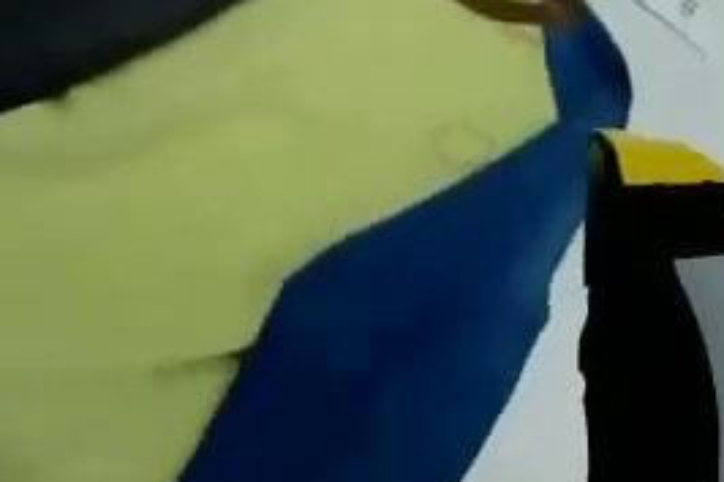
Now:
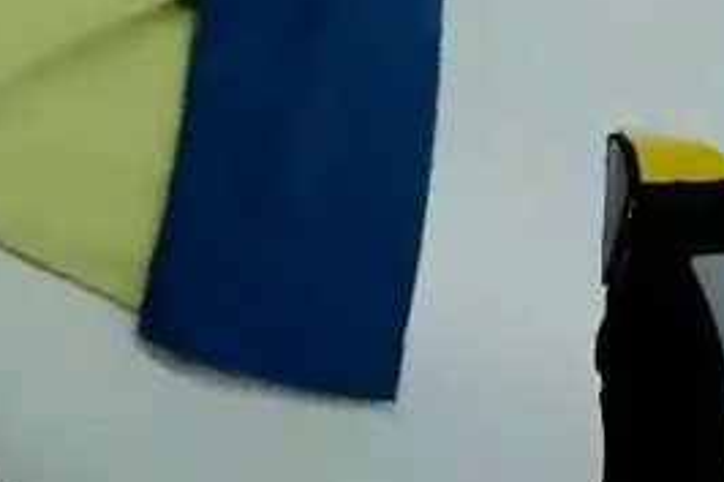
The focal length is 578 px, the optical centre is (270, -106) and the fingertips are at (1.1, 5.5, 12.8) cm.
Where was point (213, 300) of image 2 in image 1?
out of view
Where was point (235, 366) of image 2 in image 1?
out of view
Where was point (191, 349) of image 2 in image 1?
out of view
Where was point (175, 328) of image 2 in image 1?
out of view
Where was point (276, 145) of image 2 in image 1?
out of view
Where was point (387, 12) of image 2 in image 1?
[441, 414]
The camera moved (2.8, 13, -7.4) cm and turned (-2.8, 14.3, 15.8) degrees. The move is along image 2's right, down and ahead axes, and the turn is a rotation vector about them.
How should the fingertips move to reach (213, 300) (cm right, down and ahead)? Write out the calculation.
Match in image 1: out of view, so can't triangulate
Depth ≈ 15.3 cm
Right of the camera ≈ -1.8 cm
Down from the camera ≈ 13.2 cm
From the fingertips = (right, down, depth) − fingertips = (-1.8, 13.2, 15.3) − (1.1, 5.5, 12.8) = (-2.9, 7.7, 2.5) cm
If I closed now, would that point be between the fingertips? no
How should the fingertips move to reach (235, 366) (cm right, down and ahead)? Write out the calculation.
Match in image 1: out of view, so can't triangulate
Depth ≈ 13.7 cm
Right of the camera ≈ -1.1 cm
Down from the camera ≈ 14.9 cm
From the fingertips = (right, down, depth) − fingertips = (-1.1, 14.9, 13.7) − (1.1, 5.5, 12.8) = (-2.2, 9.4, 0.9) cm
If I closed now, would that point be between the fingertips? no
